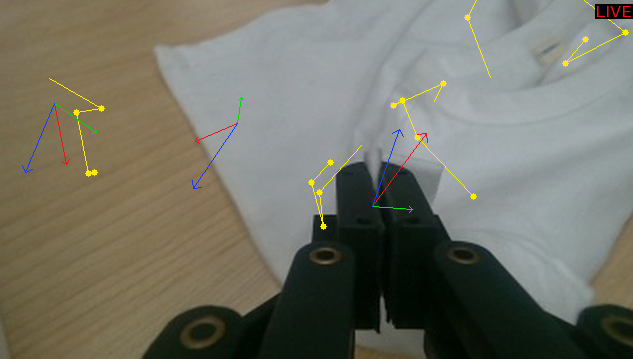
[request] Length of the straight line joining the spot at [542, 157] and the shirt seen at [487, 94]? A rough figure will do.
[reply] Roughly 5 cm.
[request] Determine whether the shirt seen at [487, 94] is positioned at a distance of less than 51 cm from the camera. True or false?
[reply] True.
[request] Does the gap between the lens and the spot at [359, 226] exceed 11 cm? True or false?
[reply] False.
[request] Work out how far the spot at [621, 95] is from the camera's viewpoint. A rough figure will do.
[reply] Roughly 20 cm.
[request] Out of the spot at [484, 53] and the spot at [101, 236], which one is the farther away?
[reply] The spot at [484, 53].
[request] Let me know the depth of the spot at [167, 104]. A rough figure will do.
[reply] Roughly 23 cm.
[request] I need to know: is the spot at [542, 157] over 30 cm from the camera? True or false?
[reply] False.
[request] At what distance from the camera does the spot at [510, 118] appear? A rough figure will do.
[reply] Roughly 20 cm.
